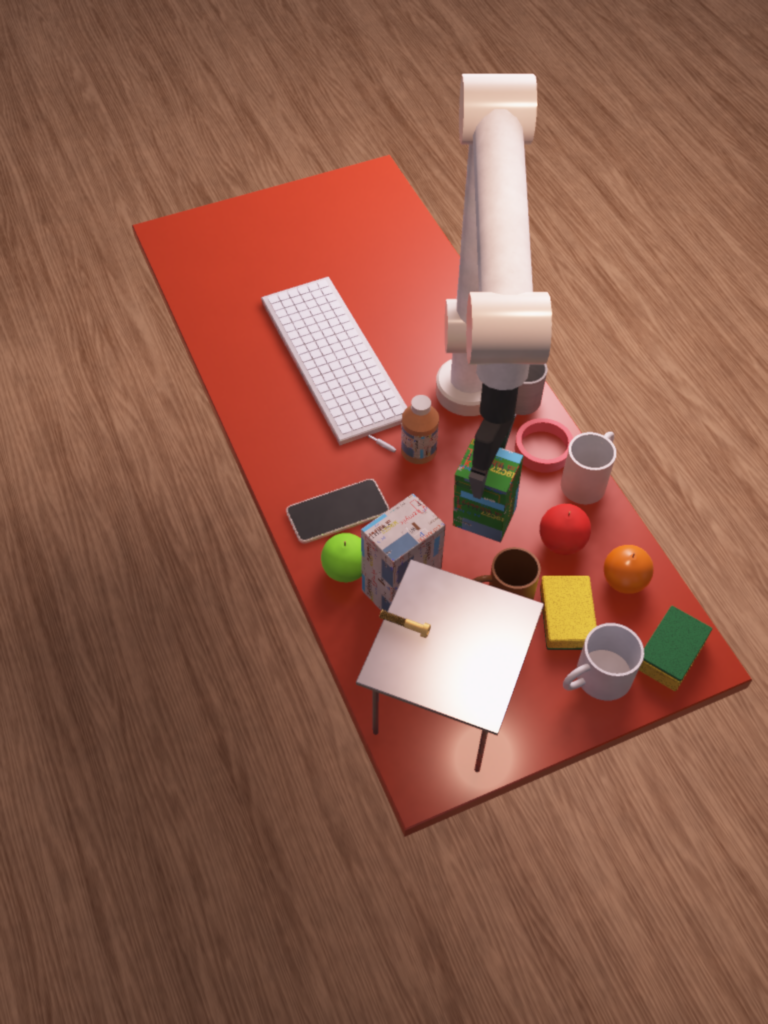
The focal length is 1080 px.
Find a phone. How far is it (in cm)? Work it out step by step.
Location: (337, 511)
Edges: (292, 526), (382, 495)
Apparent size = √((382 - 292)² + (526 - 495)²) = 95 px
True size ≈ 14.8 cm
Distance from the camera = focal length × true size / apparent size = 1080 × 14.8 / 95 = 168.3 cm
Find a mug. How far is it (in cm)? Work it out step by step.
Location: (611, 657)
Edges: (591, 695), (626, 627)
Apparent size = √((626 - 591)² + (695 - 627)²) = 76 px
True size ≈ 10.5 cm
Distance from the camera = focal length × true size / apparent size = 1080 × 10.5 / 76 = 149.2 cm
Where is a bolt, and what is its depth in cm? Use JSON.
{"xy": [406, 623], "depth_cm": 134.4}
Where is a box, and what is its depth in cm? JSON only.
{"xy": [493, 499], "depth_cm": 145.4}
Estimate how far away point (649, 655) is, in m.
1.493
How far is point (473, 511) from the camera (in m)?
1.500
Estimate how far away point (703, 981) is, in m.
2.032
